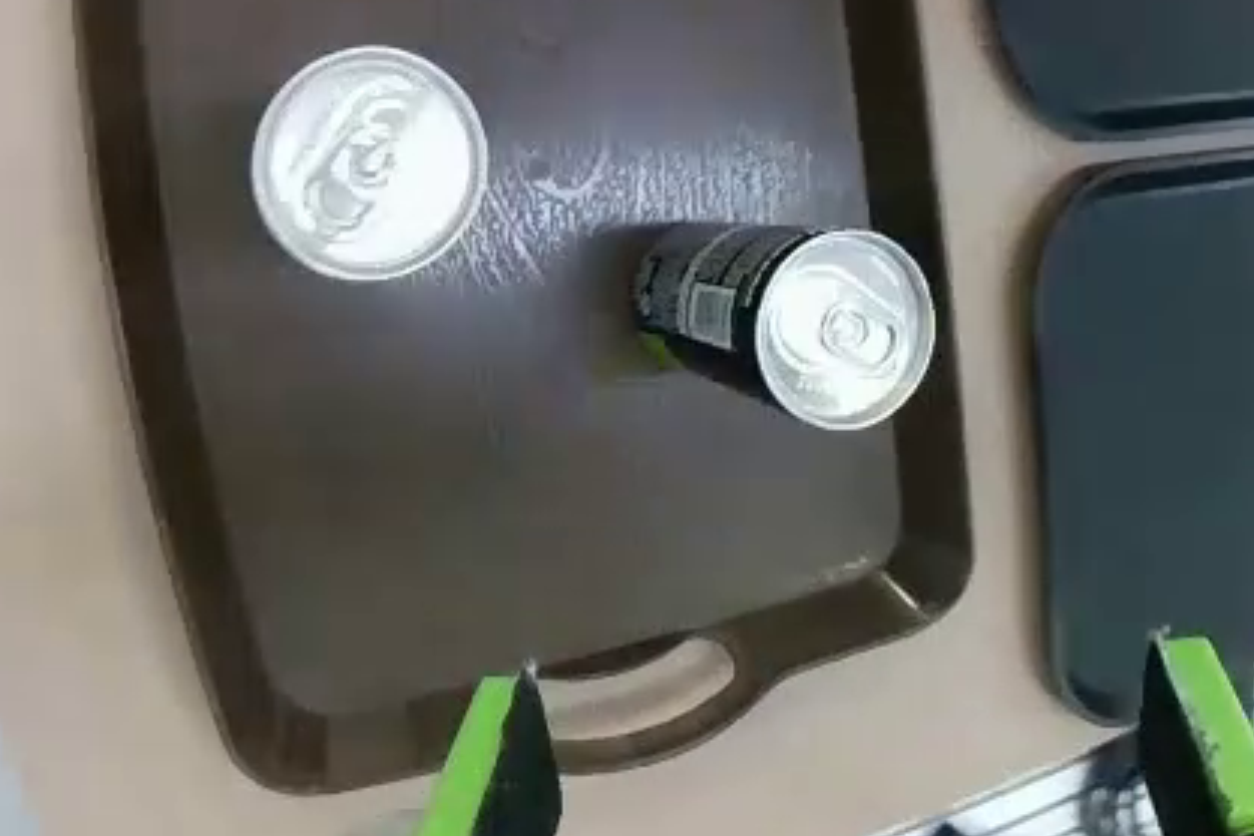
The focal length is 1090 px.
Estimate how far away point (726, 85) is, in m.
0.38
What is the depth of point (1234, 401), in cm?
50.3
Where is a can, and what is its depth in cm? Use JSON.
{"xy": [810, 320], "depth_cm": 27.4}
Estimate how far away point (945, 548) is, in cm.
42.5
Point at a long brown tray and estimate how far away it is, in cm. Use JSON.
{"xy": [431, 482], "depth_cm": 35.9}
